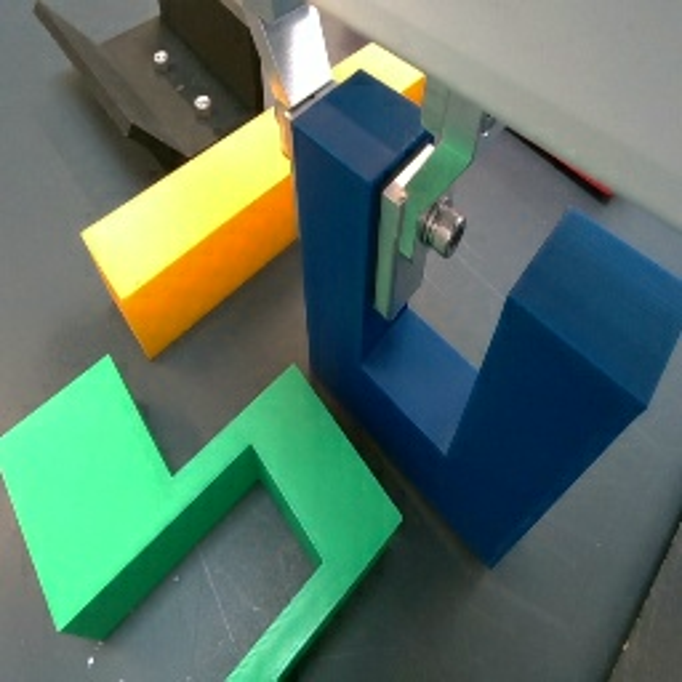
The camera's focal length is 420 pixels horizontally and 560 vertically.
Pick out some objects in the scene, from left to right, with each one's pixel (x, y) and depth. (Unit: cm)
- green plastic block: [102, 518], 13.9 cm
- yellow rectangular block: [174, 251], 17.8 cm
- black plastic bracket: [179, 81], 27.8 cm

